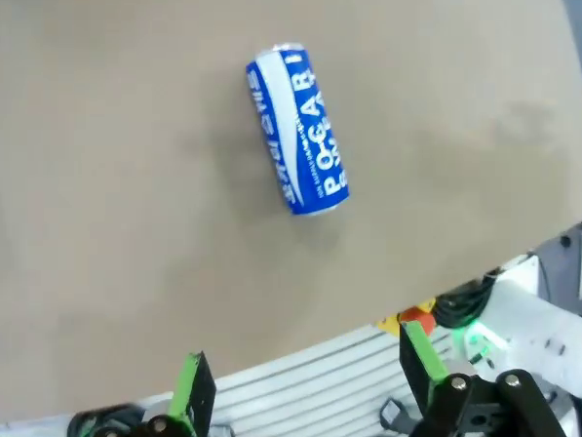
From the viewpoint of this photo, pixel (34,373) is 27.4 cm away.
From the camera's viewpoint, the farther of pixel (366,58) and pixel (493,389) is pixel (366,58).
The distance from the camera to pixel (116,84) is 26.6 cm.
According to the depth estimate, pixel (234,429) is 47.0 cm from the camera.
